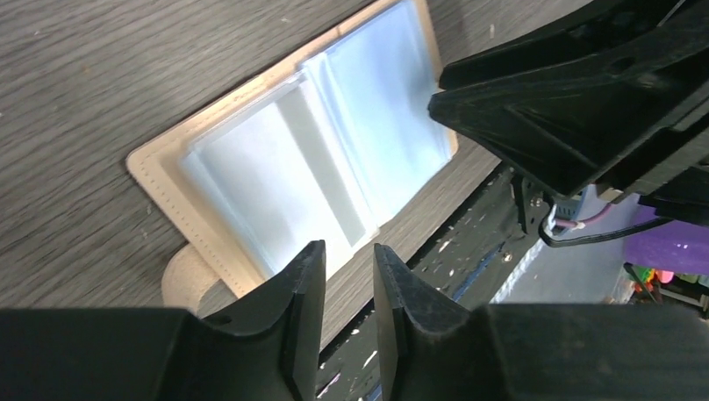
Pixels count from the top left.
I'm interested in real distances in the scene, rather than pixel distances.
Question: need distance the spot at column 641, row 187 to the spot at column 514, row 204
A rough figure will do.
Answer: 16cm

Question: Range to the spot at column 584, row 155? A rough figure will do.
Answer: 17cm

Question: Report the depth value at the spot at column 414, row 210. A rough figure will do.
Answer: 24cm

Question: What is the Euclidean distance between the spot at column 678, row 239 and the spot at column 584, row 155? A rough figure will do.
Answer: 57cm

